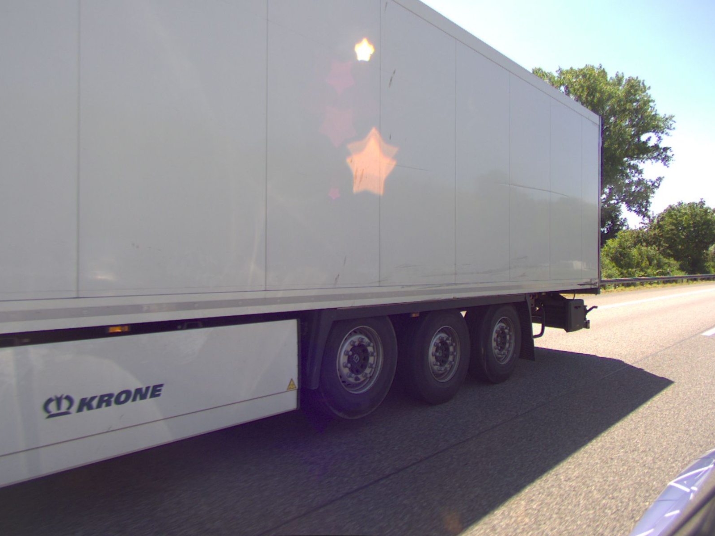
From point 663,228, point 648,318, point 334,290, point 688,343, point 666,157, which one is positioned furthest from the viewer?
point 666,157

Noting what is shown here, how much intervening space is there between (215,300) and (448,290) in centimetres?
271

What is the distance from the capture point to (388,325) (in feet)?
23.9

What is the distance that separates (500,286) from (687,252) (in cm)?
6248

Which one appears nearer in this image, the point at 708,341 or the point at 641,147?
the point at 708,341

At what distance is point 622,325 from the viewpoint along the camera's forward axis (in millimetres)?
11227

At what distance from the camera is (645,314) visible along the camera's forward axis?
1384cm

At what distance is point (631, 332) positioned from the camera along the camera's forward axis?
33.5 ft

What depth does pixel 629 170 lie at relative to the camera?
82096 mm

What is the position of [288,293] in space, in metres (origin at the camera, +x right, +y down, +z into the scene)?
(-0.50, 0.18, 3.17)

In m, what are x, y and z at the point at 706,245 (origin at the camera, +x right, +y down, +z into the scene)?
(41.89, -2.63, 56.49)

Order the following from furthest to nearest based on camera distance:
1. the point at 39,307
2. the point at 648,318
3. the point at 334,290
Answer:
the point at 648,318
the point at 334,290
the point at 39,307

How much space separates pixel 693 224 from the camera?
2128 inches

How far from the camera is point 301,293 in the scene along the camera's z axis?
323 cm

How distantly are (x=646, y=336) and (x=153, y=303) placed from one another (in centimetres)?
1020

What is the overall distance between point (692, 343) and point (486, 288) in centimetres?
603

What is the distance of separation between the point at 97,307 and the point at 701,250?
221 feet

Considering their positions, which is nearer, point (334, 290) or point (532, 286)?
point (334, 290)

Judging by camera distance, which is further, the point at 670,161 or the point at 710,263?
the point at 670,161

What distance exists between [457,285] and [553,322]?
3.54 metres

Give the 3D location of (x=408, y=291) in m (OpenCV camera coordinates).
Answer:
(0.47, 0.21, 4.25)

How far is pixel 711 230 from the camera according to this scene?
178ft

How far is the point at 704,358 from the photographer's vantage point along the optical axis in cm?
746
